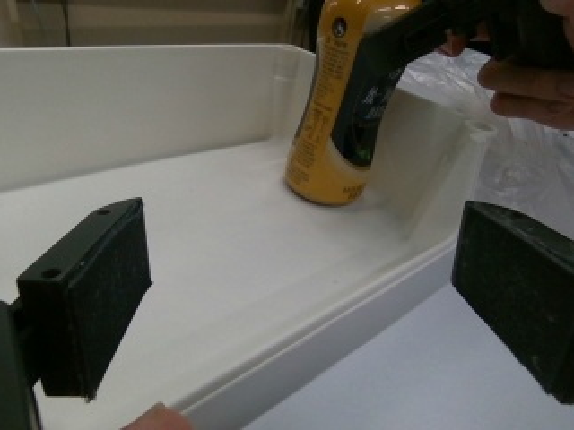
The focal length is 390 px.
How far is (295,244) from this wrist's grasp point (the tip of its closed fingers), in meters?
0.13

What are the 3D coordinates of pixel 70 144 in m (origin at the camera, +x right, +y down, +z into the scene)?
(-0.144, -0.047, 0.250)

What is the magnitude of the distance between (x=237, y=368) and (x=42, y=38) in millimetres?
1586

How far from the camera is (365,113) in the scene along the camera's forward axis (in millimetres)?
245

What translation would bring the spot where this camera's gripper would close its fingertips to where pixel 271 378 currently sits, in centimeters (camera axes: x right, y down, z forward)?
(-0.8, 5.6, 3.6)

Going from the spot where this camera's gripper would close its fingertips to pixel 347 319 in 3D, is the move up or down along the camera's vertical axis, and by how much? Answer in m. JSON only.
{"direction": "down", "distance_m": 0.038}

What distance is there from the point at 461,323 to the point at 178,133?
0.758ft

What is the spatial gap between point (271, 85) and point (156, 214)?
0.17 m

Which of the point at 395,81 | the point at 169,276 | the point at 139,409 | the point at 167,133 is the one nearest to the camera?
the point at 139,409

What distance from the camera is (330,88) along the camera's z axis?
0.789ft

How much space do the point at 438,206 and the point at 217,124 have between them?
0.18 meters

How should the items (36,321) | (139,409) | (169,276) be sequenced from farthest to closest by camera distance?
(169,276) > (139,409) > (36,321)

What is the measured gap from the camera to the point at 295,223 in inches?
10.18

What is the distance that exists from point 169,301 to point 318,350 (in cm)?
7.5

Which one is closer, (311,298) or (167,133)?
(311,298)

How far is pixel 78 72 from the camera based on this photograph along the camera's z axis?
0.24 m

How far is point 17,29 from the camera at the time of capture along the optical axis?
1.26 meters

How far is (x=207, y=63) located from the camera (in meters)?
0.29

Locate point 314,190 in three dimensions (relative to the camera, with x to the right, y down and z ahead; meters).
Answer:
(0.019, -0.017, 0.272)

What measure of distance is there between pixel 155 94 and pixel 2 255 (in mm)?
146

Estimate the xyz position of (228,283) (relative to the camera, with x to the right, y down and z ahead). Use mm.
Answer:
(-31, 37, 204)

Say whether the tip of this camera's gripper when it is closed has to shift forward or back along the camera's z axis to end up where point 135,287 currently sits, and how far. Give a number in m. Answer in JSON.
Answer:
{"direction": "back", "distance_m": 0.021}

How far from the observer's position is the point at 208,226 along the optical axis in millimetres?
240

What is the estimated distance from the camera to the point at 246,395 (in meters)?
0.14

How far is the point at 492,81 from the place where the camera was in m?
0.26

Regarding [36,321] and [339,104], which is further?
[339,104]
